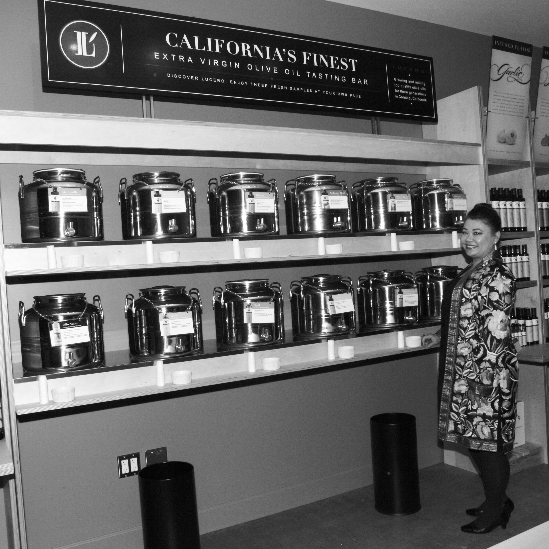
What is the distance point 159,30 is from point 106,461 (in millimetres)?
2071

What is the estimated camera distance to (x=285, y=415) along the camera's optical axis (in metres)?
3.24

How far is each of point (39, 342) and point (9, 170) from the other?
0.82 m

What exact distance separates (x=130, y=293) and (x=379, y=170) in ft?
5.63

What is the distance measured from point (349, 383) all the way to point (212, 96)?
1853 millimetres

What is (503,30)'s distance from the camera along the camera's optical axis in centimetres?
428

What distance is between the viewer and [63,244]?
2404 mm

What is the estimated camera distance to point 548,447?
11.9 feet

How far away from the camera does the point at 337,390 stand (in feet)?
11.2

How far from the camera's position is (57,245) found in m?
2.43

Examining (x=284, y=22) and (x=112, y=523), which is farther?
(x=284, y=22)

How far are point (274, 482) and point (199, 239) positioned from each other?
1.47m

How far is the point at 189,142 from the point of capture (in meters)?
2.57

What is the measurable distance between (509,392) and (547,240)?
6.75ft

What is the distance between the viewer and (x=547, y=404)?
3615 mm

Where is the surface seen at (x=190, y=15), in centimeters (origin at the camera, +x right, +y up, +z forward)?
(-45, 140, 305)

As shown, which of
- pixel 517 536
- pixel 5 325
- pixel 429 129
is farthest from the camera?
pixel 429 129

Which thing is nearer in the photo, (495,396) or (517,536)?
(517,536)

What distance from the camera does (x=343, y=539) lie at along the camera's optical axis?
280 centimetres

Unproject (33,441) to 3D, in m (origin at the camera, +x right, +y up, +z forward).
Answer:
(-1.12, -0.77, 2.62)

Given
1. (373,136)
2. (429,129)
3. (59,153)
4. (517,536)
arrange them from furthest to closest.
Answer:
(429,129) > (373,136) > (59,153) > (517,536)

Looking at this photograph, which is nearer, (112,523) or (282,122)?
(112,523)

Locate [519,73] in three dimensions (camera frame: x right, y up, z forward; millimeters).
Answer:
(1610, 1325, 3715)
